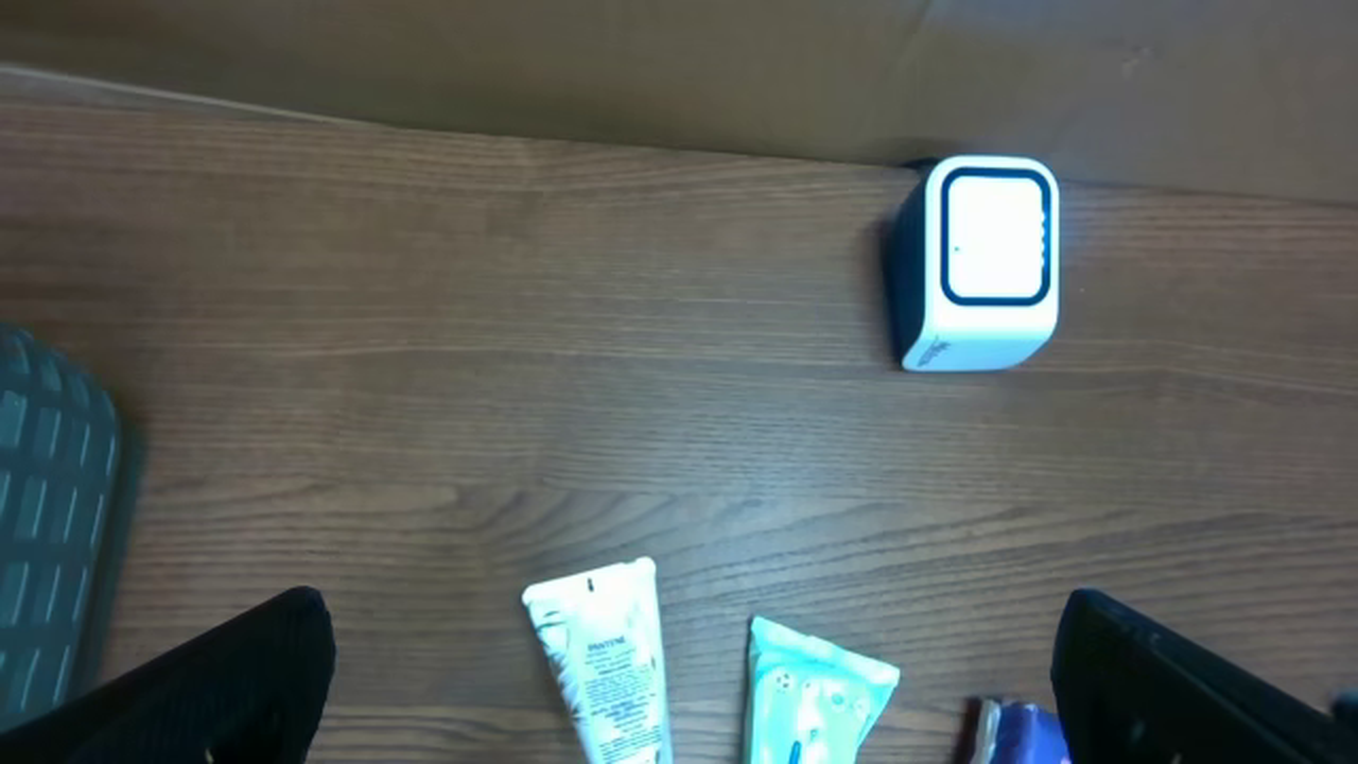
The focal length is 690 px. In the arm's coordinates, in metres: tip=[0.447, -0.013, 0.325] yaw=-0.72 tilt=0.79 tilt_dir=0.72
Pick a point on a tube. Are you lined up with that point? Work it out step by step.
Tube: pixel (590, 608)
Going straight down, the gripper lands at: (607, 619)
Gap right in the picture ≈ -0.010 m
Gap up in the picture ≈ 0.006 m
Picture right, in the arm's axes = (cos(yaw), sin(yaw)) = (cos(-0.72), sin(-0.72)) = (0.752, -0.659)
Picture up, in the arm's axes = (-sin(yaw), cos(yaw)) = (0.659, 0.752)
Move = gap right * picture right + gap up * picture up = -0.010 * (0.752, -0.659) + 0.006 * (0.659, 0.752) = (-0.004, 0.011) m
Goal = tip + move = (0.447, -0.013) + (-0.004, 0.011) = (0.443, -0.002) m
Distance to move = sqrt((-0.004)^2 + 0.011^2) = 0.012 m
Lined up (within 0.02 m)? 0.012 < 0.02, so yes
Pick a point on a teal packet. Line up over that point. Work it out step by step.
Teal packet: pixel (822, 688)
Going straight down, the gripper lands at: (607, 619)
Gap right in the picture ≈ 0.122 m
Gap up in the picture ≈ -0.037 m
Picture right, in the arm's axes = (cos(yaw), sin(yaw)) = (cos(-0.72), sin(-0.72)) = (0.752, -0.659)
Picture up, in the arm's axes = (-sin(yaw), cos(yaw)) = (0.659, 0.752)
Move = gap right * picture right + gap up * picture up = 0.122 * (0.752, -0.659) + (-0.037) * (0.659, 0.752) = (0.067, -0.108) m
Goal = tip + move = (0.447, -0.013) + (0.067, -0.108) = (0.514, -0.121) m
Distance to move = sqrt(0.067^2 + (-0.108)^2) = 0.127 m
Lined up already (within 0.02 m)? 0.127 >= 0.02, so no
